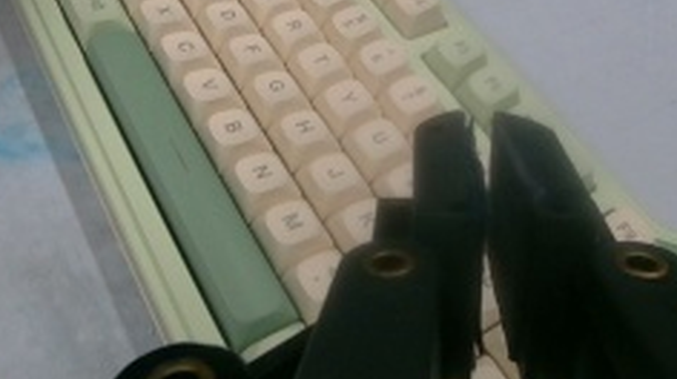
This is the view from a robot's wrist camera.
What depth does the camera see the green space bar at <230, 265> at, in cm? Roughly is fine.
about 16 cm
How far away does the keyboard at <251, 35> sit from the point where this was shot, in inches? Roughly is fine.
about 8 in
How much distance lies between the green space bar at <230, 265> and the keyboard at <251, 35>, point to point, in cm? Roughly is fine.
about 9 cm
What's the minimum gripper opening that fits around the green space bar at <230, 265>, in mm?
about 17 mm
